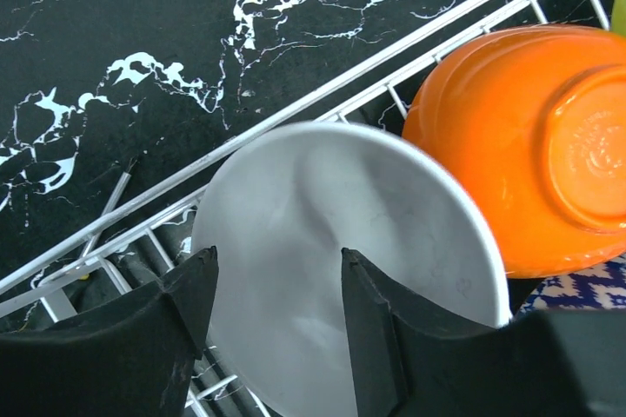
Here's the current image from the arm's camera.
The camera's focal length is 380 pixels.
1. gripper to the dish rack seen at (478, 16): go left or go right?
Right
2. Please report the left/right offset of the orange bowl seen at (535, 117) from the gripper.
Right by 8.9 centimeters
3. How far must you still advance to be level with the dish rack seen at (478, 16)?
14.3 centimeters
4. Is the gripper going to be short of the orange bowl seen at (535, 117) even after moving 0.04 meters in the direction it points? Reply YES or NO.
NO
